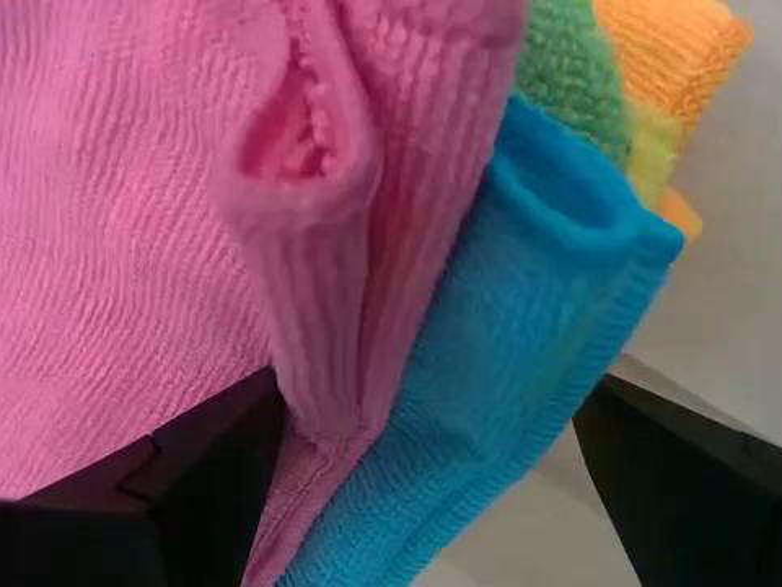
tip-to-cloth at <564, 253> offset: right 14 millimetres; up 36 millimetres; back 26 millimetres
